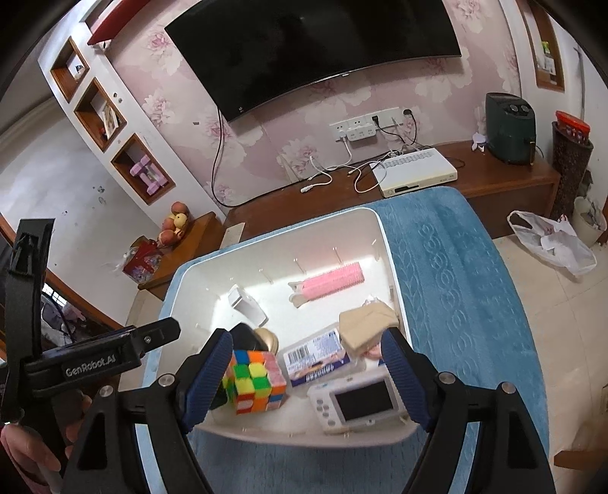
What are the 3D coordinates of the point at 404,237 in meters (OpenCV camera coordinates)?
(0.142, -0.046, 0.320)

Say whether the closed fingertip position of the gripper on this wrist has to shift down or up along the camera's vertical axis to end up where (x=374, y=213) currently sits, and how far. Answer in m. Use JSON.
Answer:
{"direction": "up", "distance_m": 0.098}

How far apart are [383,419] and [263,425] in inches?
5.89

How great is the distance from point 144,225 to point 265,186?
71.92 inches

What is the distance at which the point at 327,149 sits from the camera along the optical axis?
1011mm

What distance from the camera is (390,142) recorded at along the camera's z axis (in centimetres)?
94.4

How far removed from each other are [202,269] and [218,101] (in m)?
0.847

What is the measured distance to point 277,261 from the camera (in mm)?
340

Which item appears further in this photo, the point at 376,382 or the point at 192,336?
the point at 192,336

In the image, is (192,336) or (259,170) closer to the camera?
(192,336)

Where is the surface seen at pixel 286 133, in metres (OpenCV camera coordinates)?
(-0.097, -0.621, 0.952)

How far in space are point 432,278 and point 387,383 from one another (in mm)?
147

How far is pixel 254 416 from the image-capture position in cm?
25.2

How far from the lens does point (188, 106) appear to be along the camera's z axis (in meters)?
0.799

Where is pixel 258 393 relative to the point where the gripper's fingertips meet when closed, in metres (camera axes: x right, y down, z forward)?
(-0.051, 0.090, 0.083)

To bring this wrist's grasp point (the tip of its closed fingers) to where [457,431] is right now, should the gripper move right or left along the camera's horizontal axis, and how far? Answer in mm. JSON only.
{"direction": "right", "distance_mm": 43}

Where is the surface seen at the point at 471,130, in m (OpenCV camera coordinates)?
(0.815, -0.688, 0.804)

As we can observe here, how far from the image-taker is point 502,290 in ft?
0.689

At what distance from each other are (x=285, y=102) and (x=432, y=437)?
110.1 centimetres

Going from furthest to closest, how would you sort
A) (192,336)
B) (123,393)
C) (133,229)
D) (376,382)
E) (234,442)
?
1. (133,229)
2. (192,336)
3. (234,442)
4. (376,382)
5. (123,393)

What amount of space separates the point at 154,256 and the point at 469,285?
1294 mm

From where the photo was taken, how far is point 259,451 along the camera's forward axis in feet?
0.722

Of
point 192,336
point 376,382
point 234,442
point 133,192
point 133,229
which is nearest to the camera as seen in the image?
point 376,382

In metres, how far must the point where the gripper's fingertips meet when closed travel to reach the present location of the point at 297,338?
0.179

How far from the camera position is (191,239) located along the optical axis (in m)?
1.067

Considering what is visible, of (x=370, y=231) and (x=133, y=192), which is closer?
(x=370, y=231)

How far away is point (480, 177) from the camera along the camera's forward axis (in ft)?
2.269
